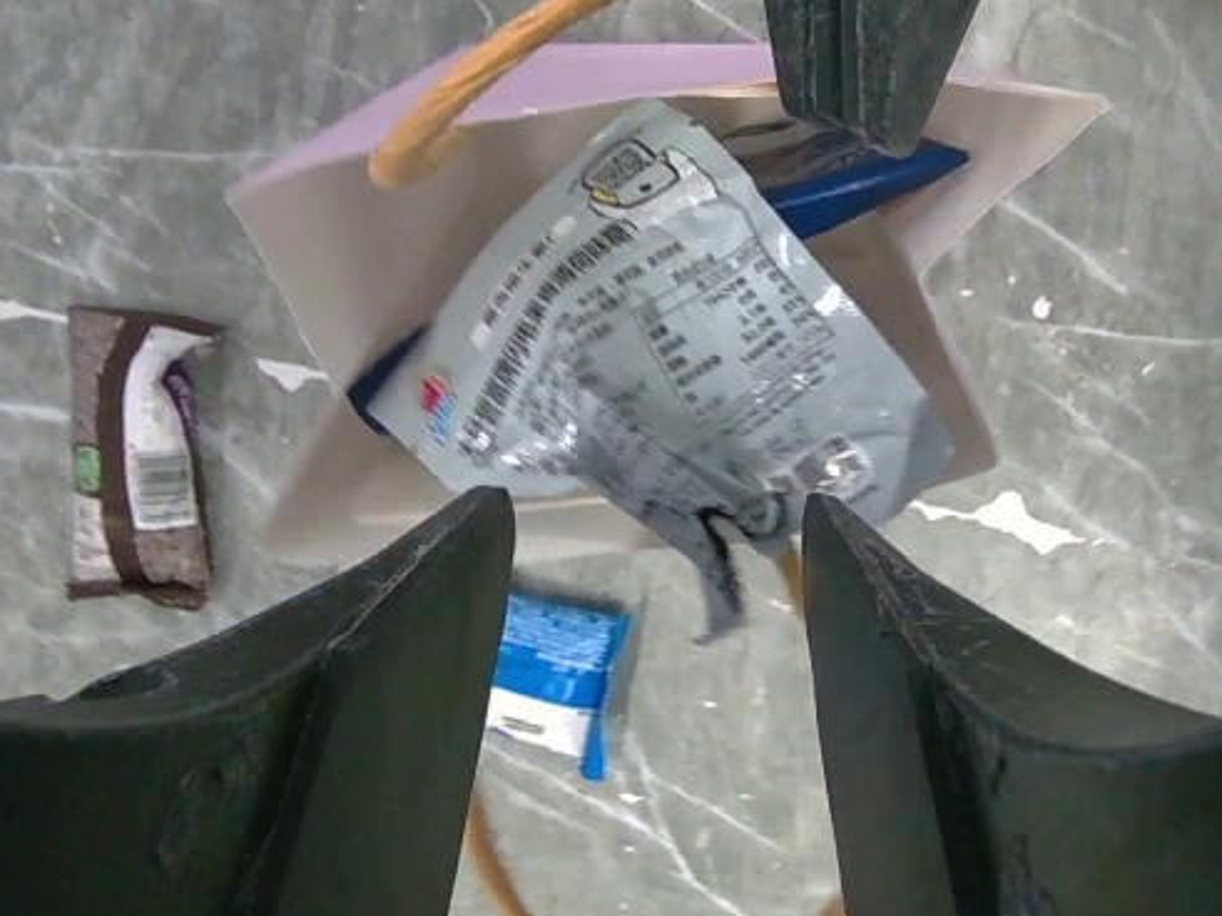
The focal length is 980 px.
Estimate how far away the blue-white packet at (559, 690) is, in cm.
36.7
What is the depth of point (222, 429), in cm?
38.9
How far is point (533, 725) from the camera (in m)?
0.365
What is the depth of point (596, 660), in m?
0.365
